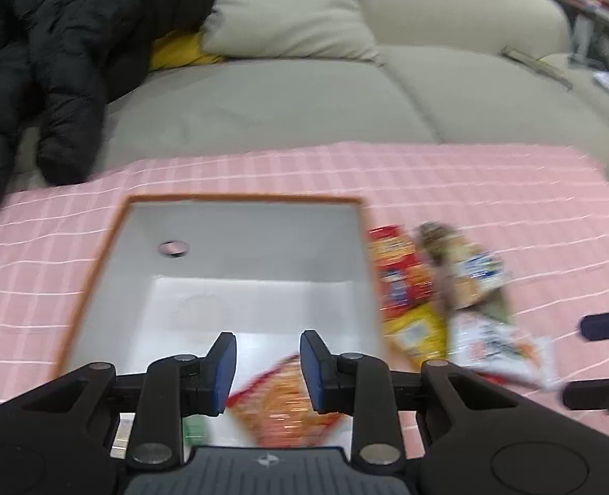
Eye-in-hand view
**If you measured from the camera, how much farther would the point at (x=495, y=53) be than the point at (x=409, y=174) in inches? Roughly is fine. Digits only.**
23

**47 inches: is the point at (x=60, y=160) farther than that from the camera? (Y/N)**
N.

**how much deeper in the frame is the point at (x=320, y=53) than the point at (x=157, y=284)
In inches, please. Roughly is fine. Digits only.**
18

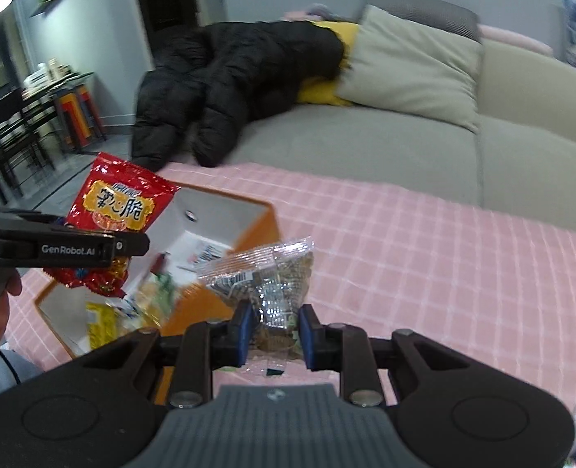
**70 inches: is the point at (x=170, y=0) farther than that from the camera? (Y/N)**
Y.

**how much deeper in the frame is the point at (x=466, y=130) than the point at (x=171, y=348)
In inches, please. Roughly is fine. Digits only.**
27

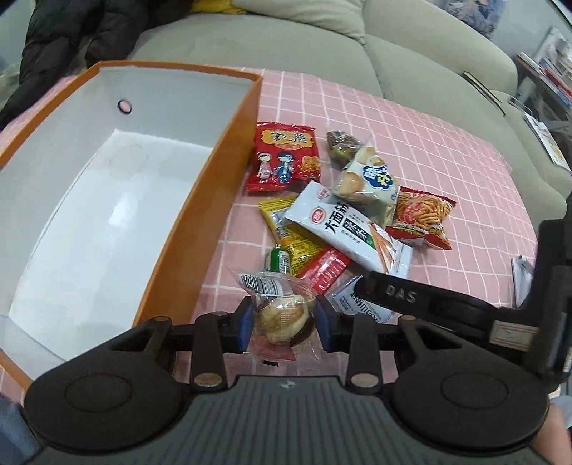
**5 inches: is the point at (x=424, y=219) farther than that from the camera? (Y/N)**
Y.

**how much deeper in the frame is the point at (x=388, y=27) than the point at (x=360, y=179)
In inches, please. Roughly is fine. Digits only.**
21

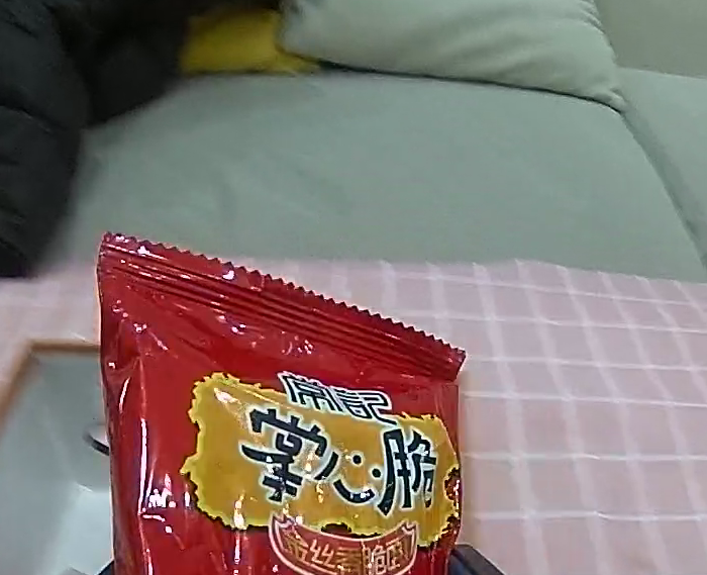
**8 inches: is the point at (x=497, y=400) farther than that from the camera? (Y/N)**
Y.

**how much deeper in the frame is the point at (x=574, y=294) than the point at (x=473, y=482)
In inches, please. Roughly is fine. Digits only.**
7

